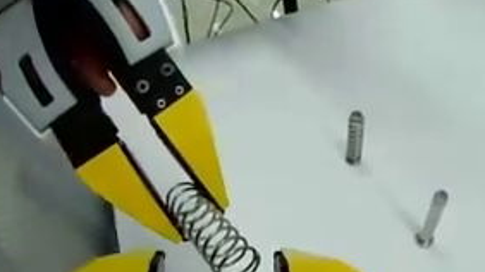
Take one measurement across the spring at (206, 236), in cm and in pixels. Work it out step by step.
True span ≈ 1.6 cm
Edges: (195, 246), (226, 218)
Span in pixels = sqrt((226 - 195)^2 + (246 - 218)^2) = 42 px
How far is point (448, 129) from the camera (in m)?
0.340
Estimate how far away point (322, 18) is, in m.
0.639
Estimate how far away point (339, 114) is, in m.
0.406
